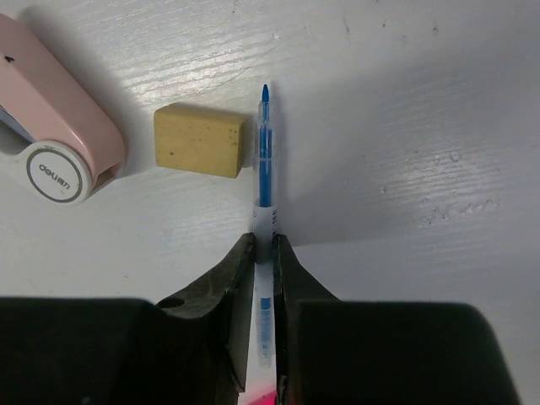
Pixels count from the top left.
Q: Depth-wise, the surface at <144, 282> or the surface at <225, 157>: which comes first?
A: the surface at <225, 157>
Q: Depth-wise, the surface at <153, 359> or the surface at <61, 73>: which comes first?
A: the surface at <153, 359>
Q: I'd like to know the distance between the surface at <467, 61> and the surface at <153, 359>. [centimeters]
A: 12.5 centimetres
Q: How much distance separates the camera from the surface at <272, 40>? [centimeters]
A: 11.5 centimetres
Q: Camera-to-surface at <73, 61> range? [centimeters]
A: 12.5 centimetres
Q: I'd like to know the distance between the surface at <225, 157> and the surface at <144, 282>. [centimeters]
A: 9.1 centimetres
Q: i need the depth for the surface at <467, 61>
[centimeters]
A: 11.0 centimetres
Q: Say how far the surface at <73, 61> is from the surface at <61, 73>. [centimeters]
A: 0.9 centimetres
